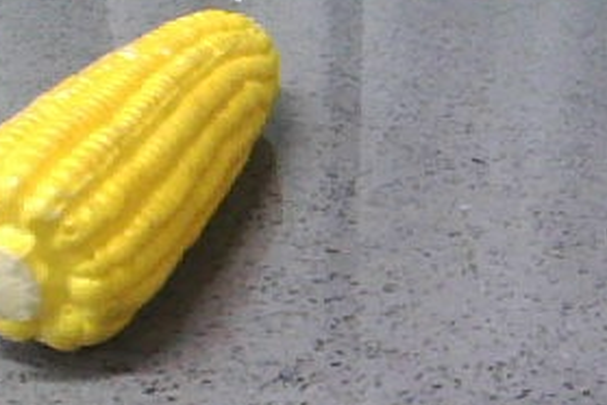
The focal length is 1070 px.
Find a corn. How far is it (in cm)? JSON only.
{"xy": [68, 212], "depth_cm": 22.4}
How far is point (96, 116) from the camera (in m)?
0.250
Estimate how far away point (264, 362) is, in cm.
25.1
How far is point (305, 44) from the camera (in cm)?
44.3
